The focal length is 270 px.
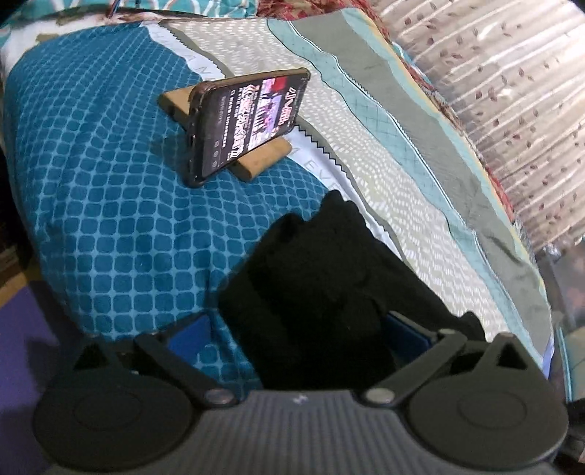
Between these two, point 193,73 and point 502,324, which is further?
point 502,324

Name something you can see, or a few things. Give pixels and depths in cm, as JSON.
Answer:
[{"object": "small wooden stand", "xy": [263, 157], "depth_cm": 22.9}]

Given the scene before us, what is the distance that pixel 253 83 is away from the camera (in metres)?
0.166

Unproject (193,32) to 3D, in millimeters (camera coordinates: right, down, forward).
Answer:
(-161, -330, 291)

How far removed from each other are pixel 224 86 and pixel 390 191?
1.021 feet

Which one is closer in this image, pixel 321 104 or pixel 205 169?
pixel 205 169

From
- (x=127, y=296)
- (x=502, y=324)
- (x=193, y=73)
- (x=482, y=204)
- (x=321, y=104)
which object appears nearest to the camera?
(x=127, y=296)

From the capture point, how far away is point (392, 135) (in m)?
0.522

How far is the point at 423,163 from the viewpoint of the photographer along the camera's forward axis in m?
0.545

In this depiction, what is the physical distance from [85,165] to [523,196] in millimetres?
1689

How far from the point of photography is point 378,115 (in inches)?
20.22

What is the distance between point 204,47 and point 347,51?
41.2cm

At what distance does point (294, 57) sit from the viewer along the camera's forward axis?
1.486ft

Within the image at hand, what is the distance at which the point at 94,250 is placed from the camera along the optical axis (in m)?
0.120

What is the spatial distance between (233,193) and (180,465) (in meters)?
0.184

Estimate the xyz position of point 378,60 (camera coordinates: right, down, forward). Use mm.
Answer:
(220, -525, 595)

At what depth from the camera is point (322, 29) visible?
20.48 inches

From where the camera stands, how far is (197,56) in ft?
0.880
